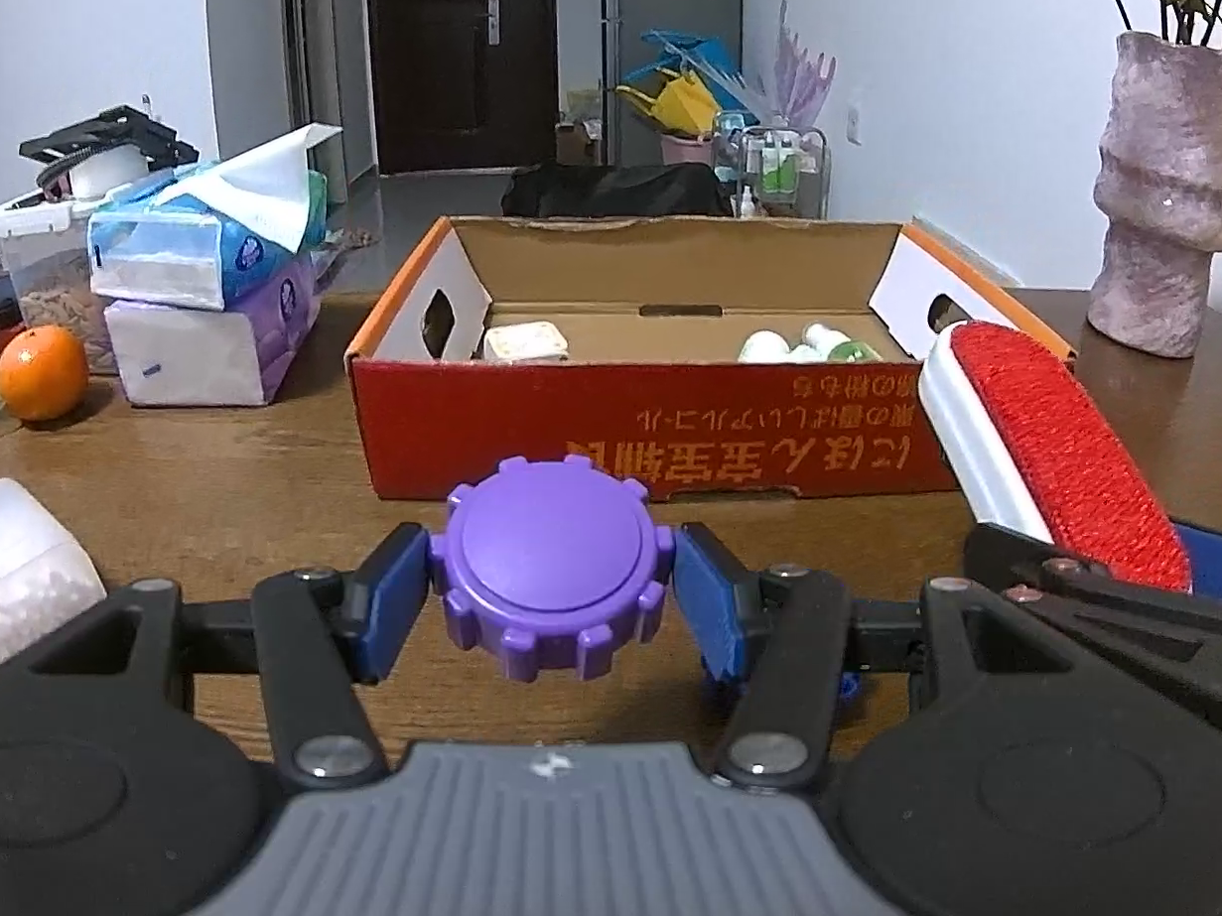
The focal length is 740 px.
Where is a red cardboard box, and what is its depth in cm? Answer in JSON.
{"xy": [654, 307], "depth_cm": 51.8}
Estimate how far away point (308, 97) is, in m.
3.55
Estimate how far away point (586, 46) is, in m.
4.32
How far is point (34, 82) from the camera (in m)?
2.25
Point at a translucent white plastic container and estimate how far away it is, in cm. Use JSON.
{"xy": [9, 575], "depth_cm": 21.4}
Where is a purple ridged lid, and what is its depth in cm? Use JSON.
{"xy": [549, 562], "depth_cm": 14.2}
